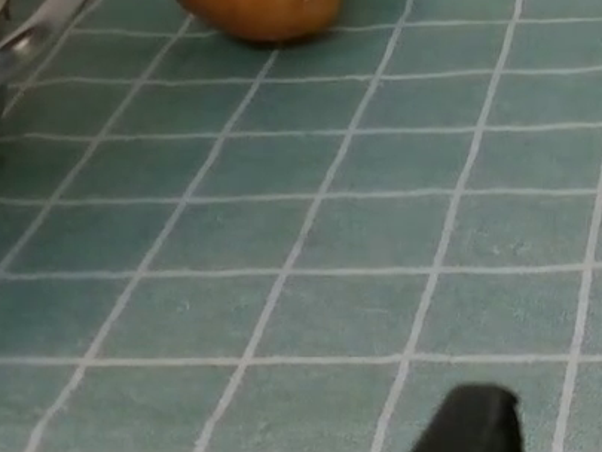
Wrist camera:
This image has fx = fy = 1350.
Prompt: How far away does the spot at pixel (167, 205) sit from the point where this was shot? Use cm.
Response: That's 48.3 cm.

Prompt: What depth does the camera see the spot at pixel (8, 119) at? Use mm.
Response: Maybe 557 mm.

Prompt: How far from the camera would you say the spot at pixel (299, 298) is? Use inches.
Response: That's 16.7 in.

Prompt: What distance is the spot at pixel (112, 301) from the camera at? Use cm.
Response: 44.7 cm, roughly.

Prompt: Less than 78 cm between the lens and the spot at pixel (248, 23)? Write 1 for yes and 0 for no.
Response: 1

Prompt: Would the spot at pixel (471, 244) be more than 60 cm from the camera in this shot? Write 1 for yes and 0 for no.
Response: 0

